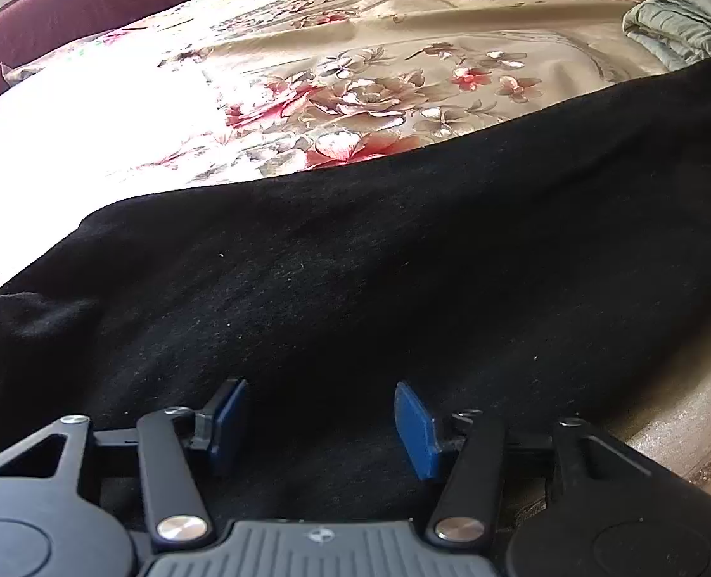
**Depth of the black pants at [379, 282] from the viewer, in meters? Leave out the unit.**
0.201

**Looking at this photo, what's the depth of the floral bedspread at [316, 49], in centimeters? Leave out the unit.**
51.8

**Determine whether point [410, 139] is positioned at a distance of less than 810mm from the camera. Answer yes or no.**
Yes

